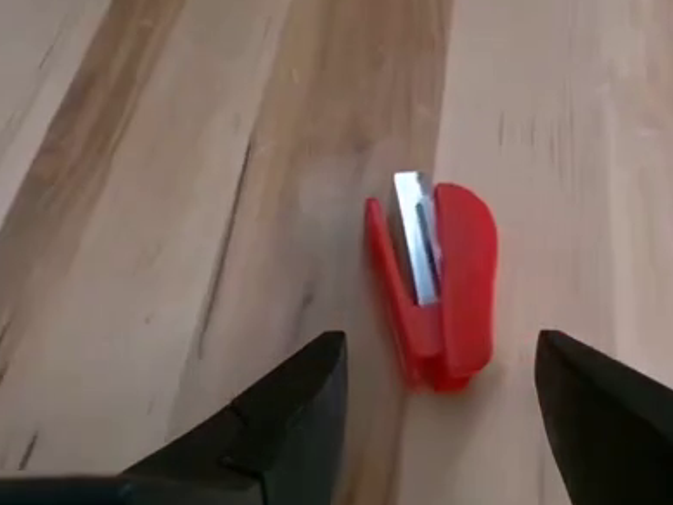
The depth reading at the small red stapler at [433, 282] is 4.1 inches.
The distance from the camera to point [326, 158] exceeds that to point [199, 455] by 2.7 inches.
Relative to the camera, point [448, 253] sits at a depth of 4.2 inches.
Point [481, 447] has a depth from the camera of 4.2 inches.
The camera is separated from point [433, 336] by 3.9 inches.
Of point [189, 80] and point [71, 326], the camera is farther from point [189, 80].
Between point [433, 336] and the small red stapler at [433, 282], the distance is 0.4 inches.
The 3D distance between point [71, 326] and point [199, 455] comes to 2.5 inches.
